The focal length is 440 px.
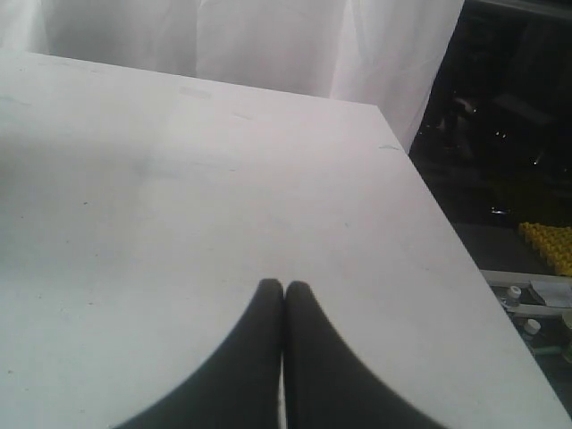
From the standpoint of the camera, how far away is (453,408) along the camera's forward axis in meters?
0.291

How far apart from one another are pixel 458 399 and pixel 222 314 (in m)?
0.171

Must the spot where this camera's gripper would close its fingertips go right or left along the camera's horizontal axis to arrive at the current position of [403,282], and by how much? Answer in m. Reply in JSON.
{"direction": "right", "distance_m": 0.104}

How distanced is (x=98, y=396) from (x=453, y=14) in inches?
29.43

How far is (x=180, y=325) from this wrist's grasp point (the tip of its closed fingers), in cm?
21.1

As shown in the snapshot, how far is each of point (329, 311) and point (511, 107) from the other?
2338 mm

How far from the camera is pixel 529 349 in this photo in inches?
13.64

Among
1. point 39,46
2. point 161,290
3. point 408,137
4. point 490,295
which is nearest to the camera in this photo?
point 161,290

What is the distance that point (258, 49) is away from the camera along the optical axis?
75.3 centimetres

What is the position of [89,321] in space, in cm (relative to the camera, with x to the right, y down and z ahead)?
(-13.2, 8.5, 30.0)

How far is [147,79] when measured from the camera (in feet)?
2.172

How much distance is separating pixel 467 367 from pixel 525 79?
2.303m

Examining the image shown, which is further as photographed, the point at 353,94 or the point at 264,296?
the point at 353,94

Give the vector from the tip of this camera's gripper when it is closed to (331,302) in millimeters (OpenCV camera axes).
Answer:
(38, 53, 232)

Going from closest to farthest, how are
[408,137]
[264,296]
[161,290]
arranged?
[264,296] → [161,290] → [408,137]

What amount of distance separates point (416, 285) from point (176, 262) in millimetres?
207

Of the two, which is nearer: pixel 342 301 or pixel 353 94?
pixel 342 301

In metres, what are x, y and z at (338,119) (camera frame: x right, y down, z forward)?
(0.081, -0.116, 0.663)

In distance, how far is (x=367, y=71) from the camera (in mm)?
788

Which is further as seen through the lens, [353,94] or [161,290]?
[353,94]

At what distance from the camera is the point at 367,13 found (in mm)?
733

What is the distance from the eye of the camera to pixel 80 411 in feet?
0.823

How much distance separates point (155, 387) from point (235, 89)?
0.505 m

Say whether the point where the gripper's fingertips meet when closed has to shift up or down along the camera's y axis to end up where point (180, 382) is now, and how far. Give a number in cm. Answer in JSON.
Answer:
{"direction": "down", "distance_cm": 8.4}

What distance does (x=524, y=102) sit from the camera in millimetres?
2292

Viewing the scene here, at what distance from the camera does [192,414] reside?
60 mm

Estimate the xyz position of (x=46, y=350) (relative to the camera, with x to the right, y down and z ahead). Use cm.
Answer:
(-14.8, 9.6, 27.7)
